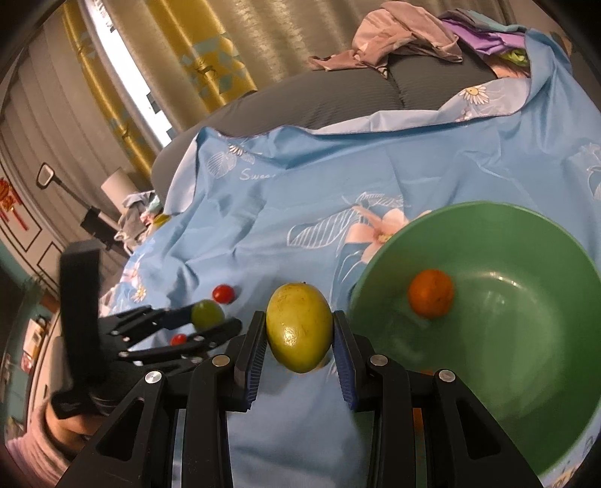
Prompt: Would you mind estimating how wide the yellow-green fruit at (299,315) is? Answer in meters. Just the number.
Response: 0.032

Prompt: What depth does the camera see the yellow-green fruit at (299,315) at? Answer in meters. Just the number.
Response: 0.105

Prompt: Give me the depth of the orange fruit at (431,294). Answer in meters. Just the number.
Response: 0.161

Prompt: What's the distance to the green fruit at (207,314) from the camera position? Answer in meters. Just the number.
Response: 0.190

